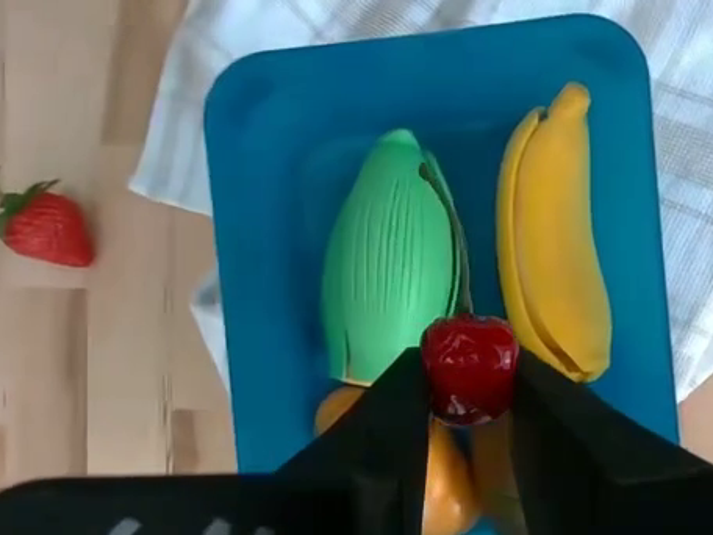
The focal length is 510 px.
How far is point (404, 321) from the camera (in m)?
0.164
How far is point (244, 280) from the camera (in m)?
0.148
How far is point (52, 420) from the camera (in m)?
0.244
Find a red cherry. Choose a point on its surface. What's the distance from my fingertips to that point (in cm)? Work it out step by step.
Where the fingertips would meet: at (471, 370), depth ≈ 10.9 cm
Red cherry: at (469, 349), depth ≈ 9.3 cm
Ahead = object depth - fingertip depth = 9.3 - 10.9 = -1.6 cm
Right of the fingertips ≈ -0.2 cm
Down from the fingertips ≈ -0.6 cm
Straight-line distance = sqrt(ahead^2 + right^2 + down^2) = sqrt((-1.6)^2 + (-0.2)^2 + (-0.6)^2) = 1.7 cm
